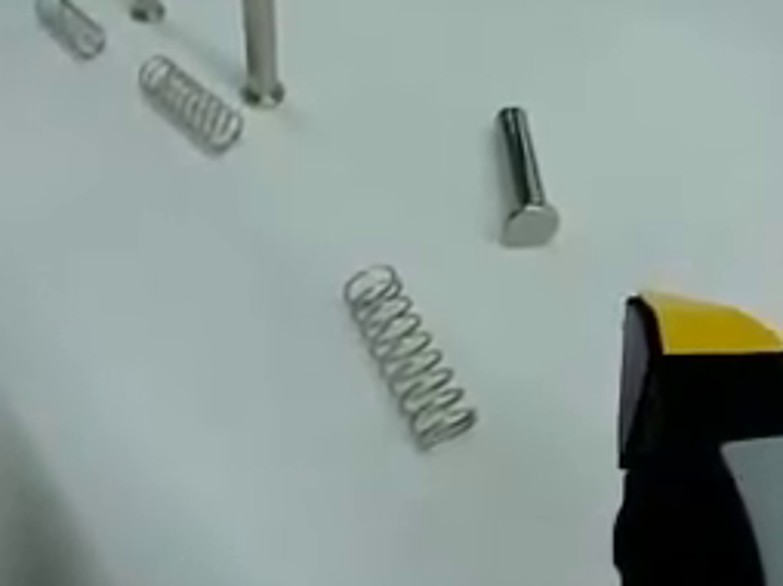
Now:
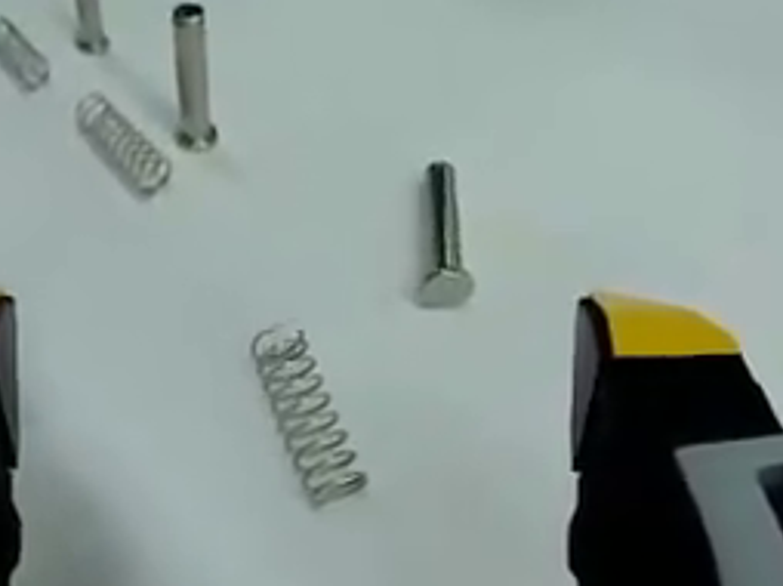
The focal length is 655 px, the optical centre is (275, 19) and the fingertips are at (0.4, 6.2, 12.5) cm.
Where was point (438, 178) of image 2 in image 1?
[511, 123]
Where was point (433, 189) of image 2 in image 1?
[506, 133]
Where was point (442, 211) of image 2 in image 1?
[519, 152]
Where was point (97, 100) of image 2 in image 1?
[160, 62]
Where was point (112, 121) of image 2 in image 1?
[177, 82]
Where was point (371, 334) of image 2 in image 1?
[462, 273]
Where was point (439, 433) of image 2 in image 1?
[539, 369]
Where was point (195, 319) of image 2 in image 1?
[274, 270]
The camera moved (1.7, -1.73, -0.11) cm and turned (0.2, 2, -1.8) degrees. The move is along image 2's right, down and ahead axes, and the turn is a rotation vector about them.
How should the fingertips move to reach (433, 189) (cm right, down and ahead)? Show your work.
Match in image 1: (506, 133)
Lens distortion: small
Corrected for the turn = (506, 133) rotated by (-0.2, -2, 1.8) degrees = (477, 141)
Parallax in y = 141 - 189 = -48 px
Pixels from centre = 141 - 19 = 122 px
Depth = (focal length * move down - pixels from centre * move ahead) / parallax = (655 * (-1.73) - 122 * (-0.11)) / (-48) = (-1133.15 - (-13.42)) / (-48) = -1119.73 / (-48) = 23.3 cm
Right of the camera ~ 5.8 cm
Down from the camera ~ 6.3 cm
From the fingertips = (right, down, depth) - fingertips = (5.8, 6.3, 23.3) - (0.4, 6.2, 12.5) = (5.4, 0.1, 10.8) cm
Is that point where the fingertips would close? no
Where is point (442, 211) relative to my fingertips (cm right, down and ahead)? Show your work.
Match in image 1: (519, 152)
Lens distortion: significant, but it mostly cancels in the depth
Corrected for the turn = (519, 152) rotated by (-0.2, -2, 1.8) degrees = (489, 160)
Parallax in y = 160 - 211 = -51 px
Pixels from centre = 160 - 19 = 141 px
Depth = (focal length * move down - pixels from centre * move ahead) / parallax = (655 * (-1.73) - 141 * (-0.11)) / (-51) = (-1133.15 - (-15.51)) / (-51) = -1117.64 / (-51) = 21.9 cm
Right of the camera ~ 5.8 cm
Down from the camera ~ 6.7 cm
From the fingertips = (right, down, depth) - fingertips = (5.8, 6.7, 21.9) - (0.4, 6.2, 12.5) = (5.4, 0.5, 9.4) cm
Is that point where the fingertips would close? no
